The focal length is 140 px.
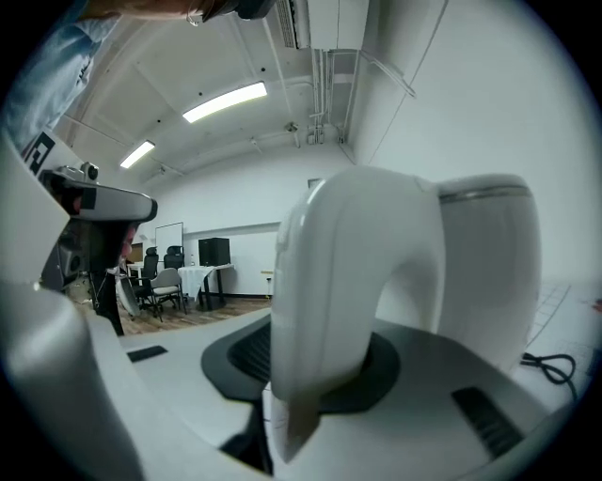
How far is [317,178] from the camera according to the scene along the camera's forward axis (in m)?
2.40

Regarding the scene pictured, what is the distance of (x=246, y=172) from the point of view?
100.99 inches

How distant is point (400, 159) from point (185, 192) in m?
4.07

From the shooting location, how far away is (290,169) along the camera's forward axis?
247.0 cm

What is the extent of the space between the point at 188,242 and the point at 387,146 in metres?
3.94

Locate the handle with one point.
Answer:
(320, 281)

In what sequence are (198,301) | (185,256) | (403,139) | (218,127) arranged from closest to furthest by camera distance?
(403,139)
(218,127)
(198,301)
(185,256)

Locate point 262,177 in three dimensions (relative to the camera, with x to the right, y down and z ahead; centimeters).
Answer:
(-73.6, -116.9, 252.4)

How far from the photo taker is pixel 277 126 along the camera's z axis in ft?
7.04

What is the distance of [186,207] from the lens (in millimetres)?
2724

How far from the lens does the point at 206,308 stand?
1978 mm

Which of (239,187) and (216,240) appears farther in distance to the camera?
(239,187)

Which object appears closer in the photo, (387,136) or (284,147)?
(387,136)

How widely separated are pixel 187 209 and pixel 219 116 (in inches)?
82.84

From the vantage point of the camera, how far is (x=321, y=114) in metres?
1.76

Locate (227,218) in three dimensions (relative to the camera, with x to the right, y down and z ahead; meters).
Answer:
(-1.462, -0.393, 2.584)

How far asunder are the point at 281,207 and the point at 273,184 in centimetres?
47.2

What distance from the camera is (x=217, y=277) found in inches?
94.25
